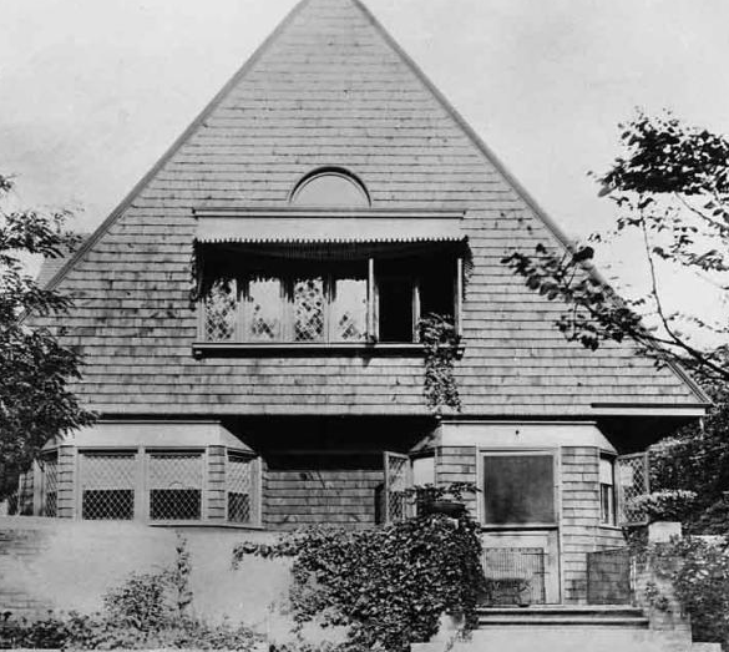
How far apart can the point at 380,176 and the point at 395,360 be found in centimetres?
320

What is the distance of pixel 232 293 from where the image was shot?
18950mm

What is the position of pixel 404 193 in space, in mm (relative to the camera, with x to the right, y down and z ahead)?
(667, -2216, 19374)

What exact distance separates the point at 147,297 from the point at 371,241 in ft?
12.3

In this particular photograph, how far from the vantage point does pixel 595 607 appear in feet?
51.7

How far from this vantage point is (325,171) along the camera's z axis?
19.5 meters

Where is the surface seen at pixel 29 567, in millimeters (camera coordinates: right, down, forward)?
(-4459, 3215, 15222)

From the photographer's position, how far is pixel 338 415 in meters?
18.4

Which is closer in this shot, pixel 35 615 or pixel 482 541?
pixel 35 615

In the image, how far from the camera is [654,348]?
629 cm

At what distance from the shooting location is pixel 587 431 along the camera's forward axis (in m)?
18.8

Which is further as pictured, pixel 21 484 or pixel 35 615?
pixel 21 484

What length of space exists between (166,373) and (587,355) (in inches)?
268

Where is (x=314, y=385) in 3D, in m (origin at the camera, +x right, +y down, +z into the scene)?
(-0.80, 0.95, 18.40)

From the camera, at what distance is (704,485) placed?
955 inches

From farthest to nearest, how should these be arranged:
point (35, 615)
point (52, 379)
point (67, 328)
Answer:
point (67, 328) > point (35, 615) > point (52, 379)

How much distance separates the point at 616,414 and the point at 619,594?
3203mm

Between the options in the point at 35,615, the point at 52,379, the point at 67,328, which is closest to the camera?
the point at 52,379

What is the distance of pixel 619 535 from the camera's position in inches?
755

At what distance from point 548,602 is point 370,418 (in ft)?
13.1

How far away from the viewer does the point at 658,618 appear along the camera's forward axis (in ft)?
50.6

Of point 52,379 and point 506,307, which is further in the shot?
point 506,307

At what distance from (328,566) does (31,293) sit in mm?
5842
